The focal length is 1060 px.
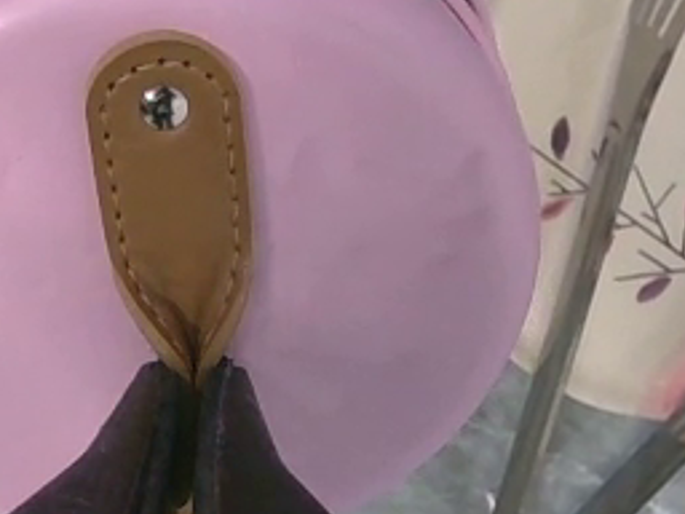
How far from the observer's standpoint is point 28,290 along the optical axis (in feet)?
0.45

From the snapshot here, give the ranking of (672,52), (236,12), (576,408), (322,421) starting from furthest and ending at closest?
1. (576,408)
2. (672,52)
3. (322,421)
4. (236,12)

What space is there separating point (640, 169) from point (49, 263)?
25.6 cm

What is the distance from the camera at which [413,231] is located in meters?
0.14

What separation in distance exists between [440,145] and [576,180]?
0.741ft

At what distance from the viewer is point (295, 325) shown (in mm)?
142

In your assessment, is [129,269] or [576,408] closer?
[129,269]

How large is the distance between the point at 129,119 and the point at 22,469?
0.06 metres

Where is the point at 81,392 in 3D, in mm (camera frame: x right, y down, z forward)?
(-37, 19, 146)

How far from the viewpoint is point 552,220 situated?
0.35 m

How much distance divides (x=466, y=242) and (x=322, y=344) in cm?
2.4

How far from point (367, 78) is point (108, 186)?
3.4 centimetres

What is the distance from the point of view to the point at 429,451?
6.25 inches

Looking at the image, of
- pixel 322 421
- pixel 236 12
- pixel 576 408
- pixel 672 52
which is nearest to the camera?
pixel 236 12

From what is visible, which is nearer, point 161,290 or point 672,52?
point 161,290

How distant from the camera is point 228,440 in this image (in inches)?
4.34

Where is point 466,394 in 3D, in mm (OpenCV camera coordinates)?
(17, 20, 154)

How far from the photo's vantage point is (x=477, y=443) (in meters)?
0.40

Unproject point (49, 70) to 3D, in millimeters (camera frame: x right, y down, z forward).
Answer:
(-35, -22, 121)

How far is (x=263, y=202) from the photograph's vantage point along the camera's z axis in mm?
133

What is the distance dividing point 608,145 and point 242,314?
0.733 feet

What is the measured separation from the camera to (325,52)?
124 millimetres

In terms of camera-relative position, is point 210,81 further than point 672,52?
No
